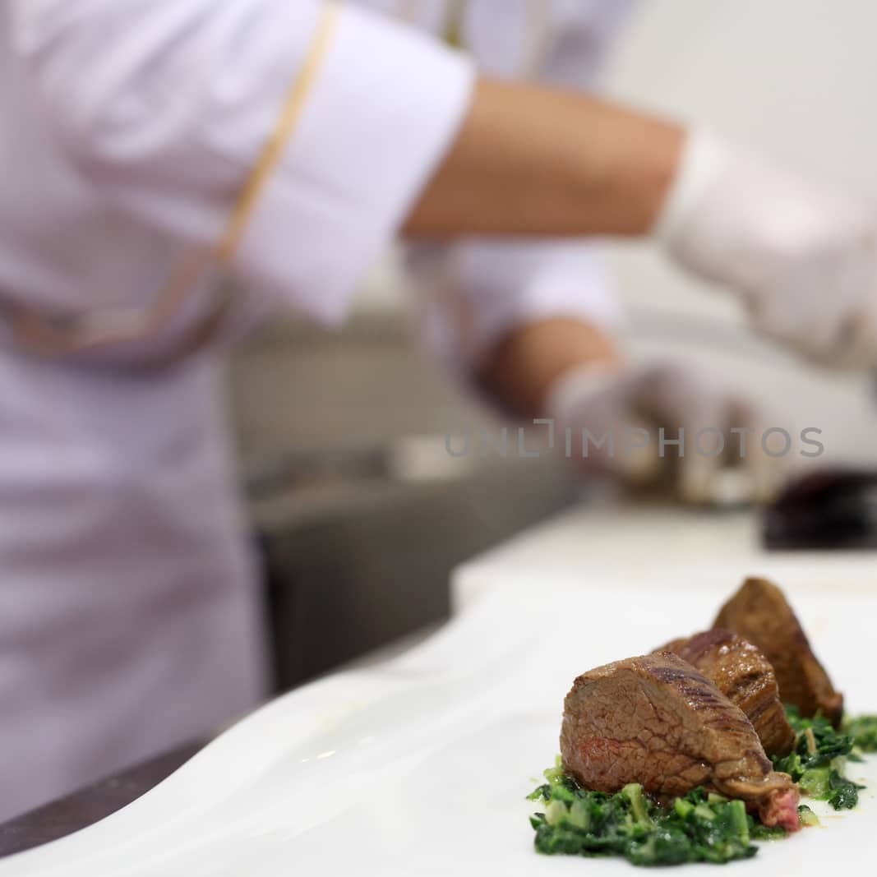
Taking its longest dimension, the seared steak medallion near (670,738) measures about 6.9 centimetres.
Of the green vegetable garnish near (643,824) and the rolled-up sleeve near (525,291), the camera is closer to the green vegetable garnish.
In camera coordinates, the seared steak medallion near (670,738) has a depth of 47.9 centimetres.
